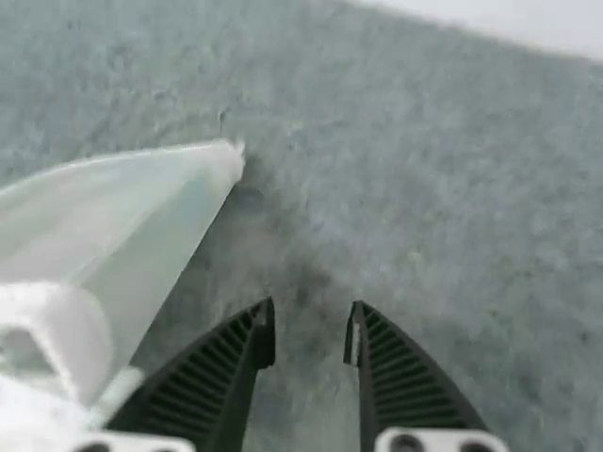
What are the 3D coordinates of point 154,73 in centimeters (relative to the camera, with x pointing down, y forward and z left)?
(-10.8, 30.0, 11.0)

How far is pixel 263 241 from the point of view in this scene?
0.787 feet

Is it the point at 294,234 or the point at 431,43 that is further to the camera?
the point at 431,43

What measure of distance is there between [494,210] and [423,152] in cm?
5.8

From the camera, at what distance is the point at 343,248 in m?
0.24

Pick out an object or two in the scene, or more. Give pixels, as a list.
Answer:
- pouch [113, 207]

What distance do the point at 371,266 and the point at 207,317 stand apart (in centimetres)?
9.3

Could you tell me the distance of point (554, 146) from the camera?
0.940 ft

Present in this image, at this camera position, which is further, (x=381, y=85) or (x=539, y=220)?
(x=381, y=85)

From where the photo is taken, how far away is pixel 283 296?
22.6 cm

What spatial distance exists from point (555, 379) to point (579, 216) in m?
0.10

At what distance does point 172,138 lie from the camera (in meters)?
0.27

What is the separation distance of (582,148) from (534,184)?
51mm

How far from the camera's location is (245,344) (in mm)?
107

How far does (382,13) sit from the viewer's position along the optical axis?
0.35m

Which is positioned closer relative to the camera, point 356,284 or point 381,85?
point 356,284

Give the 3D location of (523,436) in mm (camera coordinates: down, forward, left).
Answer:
(100, 202, -101)

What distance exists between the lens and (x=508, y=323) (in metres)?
0.23
